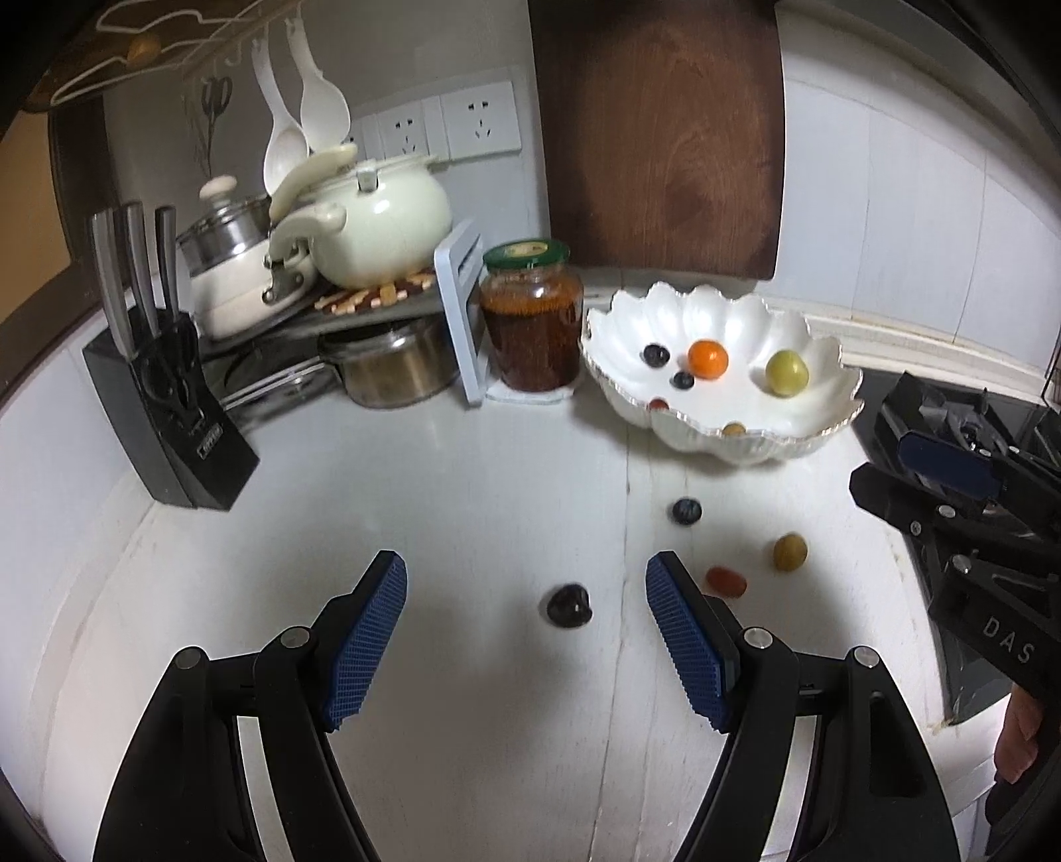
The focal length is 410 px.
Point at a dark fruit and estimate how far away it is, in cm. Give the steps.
Position in the image: (568, 604)
Edge pixels: (546, 611), (589, 602)
Size in pixels = sqrt((589 - 546)^2 + (611 - 602)^2) = 44 px
Actual size: about 2.6 cm
Distance = focal length * actual size / size in pixels = 410 * 2.6 / 44 = 24.2 cm
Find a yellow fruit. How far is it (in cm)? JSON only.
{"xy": [790, 552], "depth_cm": 22.9}
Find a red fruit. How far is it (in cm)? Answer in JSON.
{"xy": [725, 582], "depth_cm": 23.3}
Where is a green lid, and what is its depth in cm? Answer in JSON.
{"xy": [527, 255], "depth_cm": 33.5}
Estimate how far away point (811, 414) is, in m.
0.327
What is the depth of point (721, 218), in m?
0.357
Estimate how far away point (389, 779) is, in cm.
17.0
